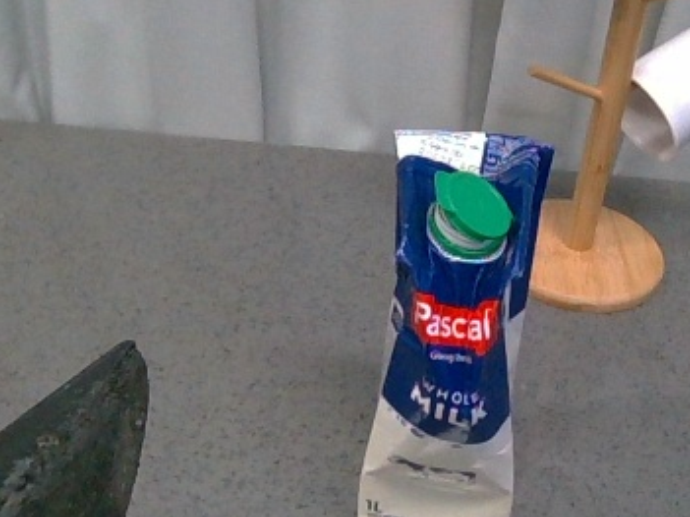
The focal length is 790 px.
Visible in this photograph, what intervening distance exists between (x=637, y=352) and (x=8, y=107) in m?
0.608

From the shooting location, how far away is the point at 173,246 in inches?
23.83

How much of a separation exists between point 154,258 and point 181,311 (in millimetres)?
69

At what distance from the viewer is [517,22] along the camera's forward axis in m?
0.616

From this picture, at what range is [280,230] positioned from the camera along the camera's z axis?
0.625m

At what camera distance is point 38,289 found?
0.563 m

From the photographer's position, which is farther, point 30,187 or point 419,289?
point 30,187

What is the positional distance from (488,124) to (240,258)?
250mm

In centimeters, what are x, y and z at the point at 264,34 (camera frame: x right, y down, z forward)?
(-7.1, -19.9, 69.6)

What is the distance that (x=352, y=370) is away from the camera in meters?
0.498

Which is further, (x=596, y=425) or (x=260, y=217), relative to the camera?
(x=260, y=217)

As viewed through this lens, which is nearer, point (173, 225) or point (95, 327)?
point (95, 327)

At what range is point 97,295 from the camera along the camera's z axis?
557 mm

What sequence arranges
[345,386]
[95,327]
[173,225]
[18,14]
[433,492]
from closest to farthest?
[433,492]
[345,386]
[95,327]
[173,225]
[18,14]

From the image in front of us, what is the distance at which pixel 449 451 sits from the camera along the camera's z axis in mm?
327

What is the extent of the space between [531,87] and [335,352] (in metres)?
0.300

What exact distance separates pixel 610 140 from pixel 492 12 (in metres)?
0.180

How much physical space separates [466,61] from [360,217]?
0.164 meters

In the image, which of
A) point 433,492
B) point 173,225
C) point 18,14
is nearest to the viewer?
point 433,492

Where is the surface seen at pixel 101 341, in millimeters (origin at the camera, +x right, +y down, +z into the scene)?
(-156, 53, 519)

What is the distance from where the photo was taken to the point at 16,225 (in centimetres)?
62.5

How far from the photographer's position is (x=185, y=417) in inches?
18.34

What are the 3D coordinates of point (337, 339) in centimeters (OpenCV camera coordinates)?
(-0.5, 5.3, 52.2)
